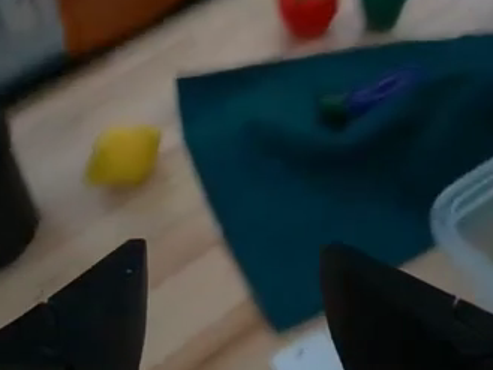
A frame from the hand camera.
- In which direction, right or left, would the yellow toy lemon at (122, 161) travel across the frame if it were brought toward the middle?
- Right.
- To move the yellow toy lemon away from the middle of the image, do I slide it right or left?
- Left.
